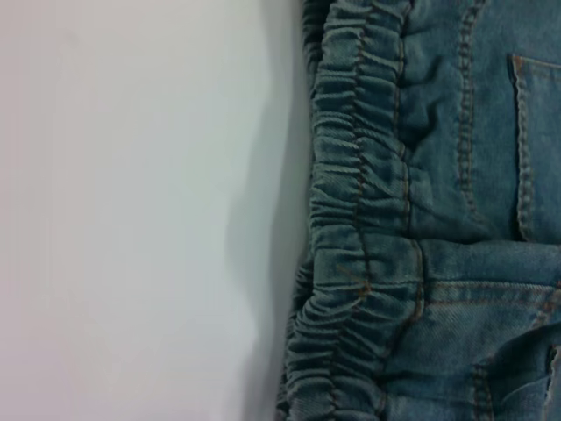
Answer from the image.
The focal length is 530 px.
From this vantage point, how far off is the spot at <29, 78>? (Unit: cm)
18.0 centimetres
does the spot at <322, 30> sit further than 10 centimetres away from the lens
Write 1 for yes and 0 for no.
1
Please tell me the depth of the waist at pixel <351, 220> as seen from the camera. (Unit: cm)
22.0 centimetres
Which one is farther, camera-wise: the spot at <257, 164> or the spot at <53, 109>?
the spot at <257, 164>
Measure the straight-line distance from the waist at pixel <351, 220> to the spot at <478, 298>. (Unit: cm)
6.4 centimetres
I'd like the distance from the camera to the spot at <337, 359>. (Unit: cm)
21.0 centimetres
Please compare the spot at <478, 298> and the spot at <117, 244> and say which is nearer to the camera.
the spot at <117, 244>
